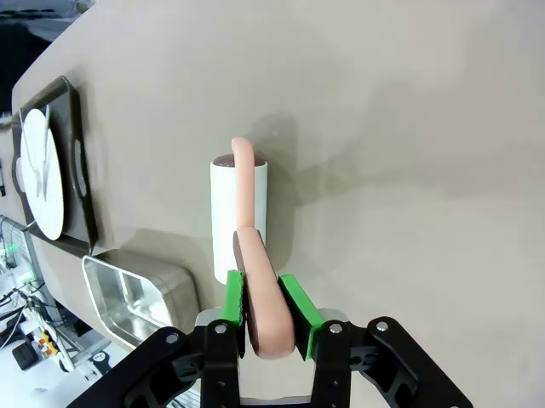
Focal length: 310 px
<question>Checking: how far is the spot at column 423, row 97 from my camera right now? (in cm)</question>
<answer>17.7</answer>
<question>With the spot at column 261, row 271 as zero, what's the depth of the spot at column 363, row 96? (in cm)</question>
<answer>5.3</answer>
<question>distance from camera to the spot at column 534, row 247? (in cm)</question>
<answer>16.0</answer>
<question>Camera distance of the spot at column 270, row 382? (in cm)</question>
<answer>32.6</answer>
<question>Judging from the image, how far is the spot at column 534, row 247 from the spot at column 125, row 206? (in cm)</question>
<answer>43.0</answer>
<question>what depth is the spot at column 131, row 171 at
(in cm)</question>
<answer>34.2</answer>
